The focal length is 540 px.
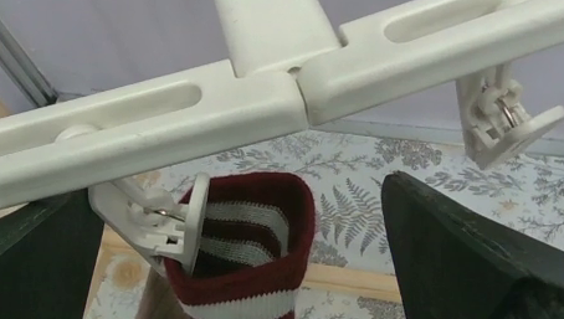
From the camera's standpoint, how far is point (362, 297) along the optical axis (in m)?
0.59

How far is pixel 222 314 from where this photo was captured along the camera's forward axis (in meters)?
0.17

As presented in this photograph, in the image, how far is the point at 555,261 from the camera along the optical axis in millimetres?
89

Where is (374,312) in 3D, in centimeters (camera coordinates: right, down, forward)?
(9.5, 15.8, 58.1)

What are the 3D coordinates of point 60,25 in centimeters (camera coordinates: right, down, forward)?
(-30.8, -18.5, 71.2)

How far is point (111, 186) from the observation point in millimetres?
122

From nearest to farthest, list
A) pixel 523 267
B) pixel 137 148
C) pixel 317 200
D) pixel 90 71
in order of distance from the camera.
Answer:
pixel 523 267, pixel 137 148, pixel 317 200, pixel 90 71

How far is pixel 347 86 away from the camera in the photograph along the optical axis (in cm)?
10.6

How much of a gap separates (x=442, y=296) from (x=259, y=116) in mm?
50

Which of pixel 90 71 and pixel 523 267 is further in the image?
pixel 90 71

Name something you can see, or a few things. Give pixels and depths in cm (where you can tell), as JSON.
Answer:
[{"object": "white plastic clip", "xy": [149, 219], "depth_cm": 13.8}, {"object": "hanger", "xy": [249, 82]}]

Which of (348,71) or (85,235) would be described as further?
(85,235)

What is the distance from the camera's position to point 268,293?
16.7 cm

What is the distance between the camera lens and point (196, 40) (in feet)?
2.21

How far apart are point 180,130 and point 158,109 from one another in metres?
0.01

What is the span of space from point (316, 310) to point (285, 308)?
0.43 metres

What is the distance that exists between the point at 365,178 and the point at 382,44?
57.0cm

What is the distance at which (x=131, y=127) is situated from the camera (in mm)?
108
